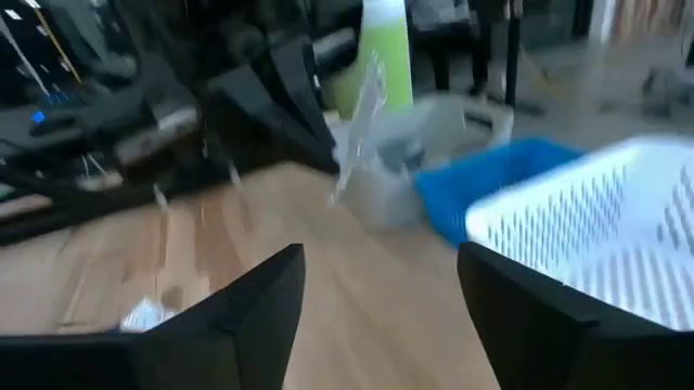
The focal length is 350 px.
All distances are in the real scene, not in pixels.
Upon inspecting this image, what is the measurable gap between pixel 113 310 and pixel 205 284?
0.086 meters

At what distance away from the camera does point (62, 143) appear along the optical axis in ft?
2.288

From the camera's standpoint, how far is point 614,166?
0.267 meters

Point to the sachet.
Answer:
(356, 122)

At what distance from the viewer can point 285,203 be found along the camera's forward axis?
0.457 meters

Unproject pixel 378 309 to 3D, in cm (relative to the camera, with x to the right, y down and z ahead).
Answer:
(2.1, 9.2, 28.1)

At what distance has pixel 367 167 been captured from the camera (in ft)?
1.071

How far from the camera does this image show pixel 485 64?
3.024 meters

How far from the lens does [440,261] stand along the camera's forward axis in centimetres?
31.7

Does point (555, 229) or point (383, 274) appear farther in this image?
point (383, 274)

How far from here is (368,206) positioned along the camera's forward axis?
14.10 inches

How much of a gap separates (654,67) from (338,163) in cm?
456.2

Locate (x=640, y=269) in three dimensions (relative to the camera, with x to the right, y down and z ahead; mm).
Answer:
(222, 58, 269)

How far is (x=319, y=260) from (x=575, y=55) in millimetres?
5064

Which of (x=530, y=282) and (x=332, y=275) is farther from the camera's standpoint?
(x=332, y=275)

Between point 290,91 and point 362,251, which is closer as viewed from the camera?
point 290,91

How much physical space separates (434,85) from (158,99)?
10.272 ft

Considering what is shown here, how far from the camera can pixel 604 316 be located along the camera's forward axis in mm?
61
